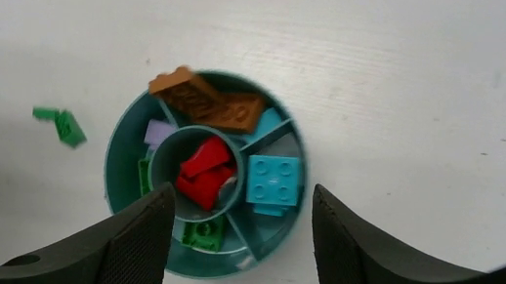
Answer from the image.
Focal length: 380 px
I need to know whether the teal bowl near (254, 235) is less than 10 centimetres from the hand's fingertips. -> No.
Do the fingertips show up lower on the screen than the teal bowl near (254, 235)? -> No.
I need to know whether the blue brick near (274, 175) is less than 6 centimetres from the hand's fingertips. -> No.
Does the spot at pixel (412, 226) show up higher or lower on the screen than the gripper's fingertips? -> Lower.
